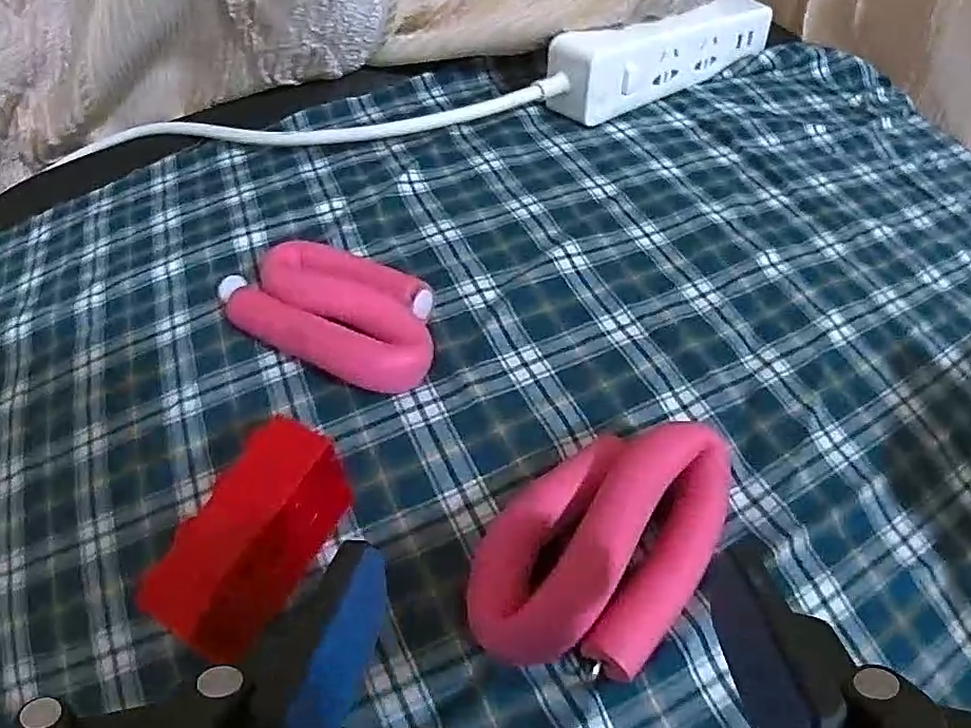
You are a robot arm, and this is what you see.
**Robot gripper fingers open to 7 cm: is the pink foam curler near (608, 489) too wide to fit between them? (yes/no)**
No.

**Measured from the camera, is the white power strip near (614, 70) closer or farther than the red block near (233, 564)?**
Farther.

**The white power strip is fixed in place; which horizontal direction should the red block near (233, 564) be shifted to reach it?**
Right.

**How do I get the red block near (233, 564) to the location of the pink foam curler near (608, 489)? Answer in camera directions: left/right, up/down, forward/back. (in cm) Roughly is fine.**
Right: 9 cm, up: 2 cm, forward: 2 cm.

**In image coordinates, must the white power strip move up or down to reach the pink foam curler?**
Down.

